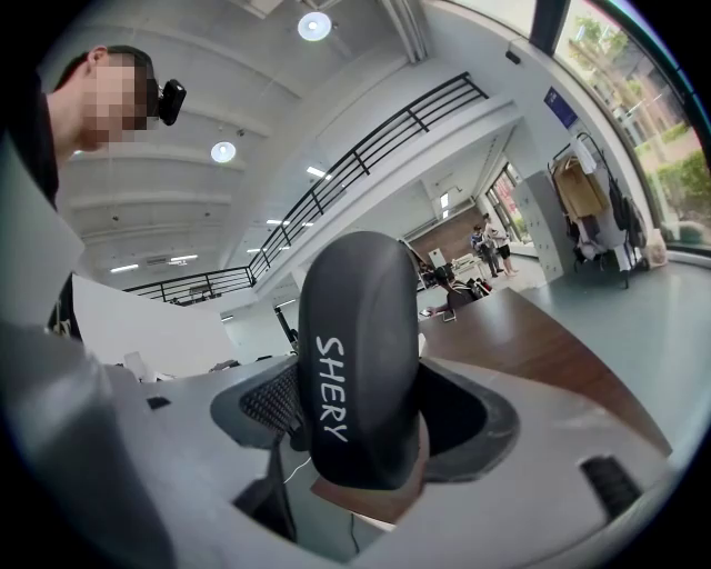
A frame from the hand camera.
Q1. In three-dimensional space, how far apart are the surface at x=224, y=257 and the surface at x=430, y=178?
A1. 910.6 centimeters

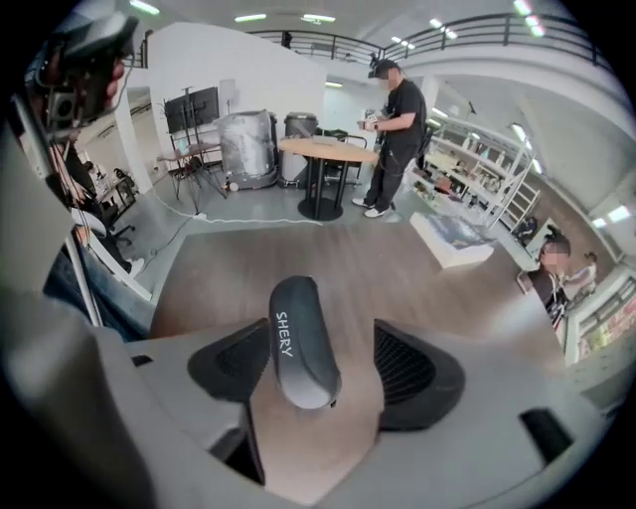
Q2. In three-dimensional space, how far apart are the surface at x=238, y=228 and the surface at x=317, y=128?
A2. 233.5 centimeters

